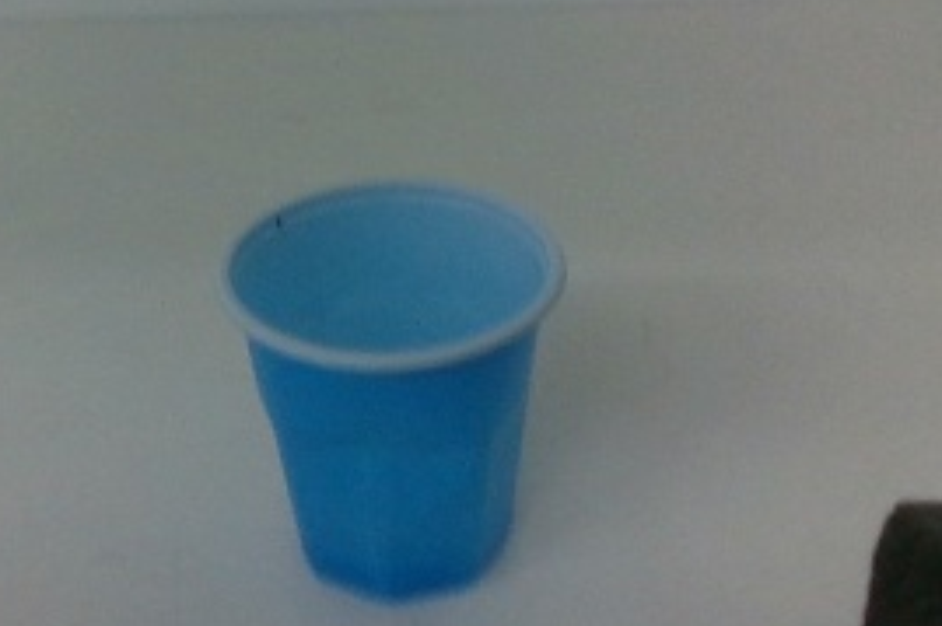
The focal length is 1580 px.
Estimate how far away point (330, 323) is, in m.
0.357
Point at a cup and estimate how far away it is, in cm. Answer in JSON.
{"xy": [393, 274], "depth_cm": 35.4}
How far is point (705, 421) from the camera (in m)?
0.398
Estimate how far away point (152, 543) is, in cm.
36.8
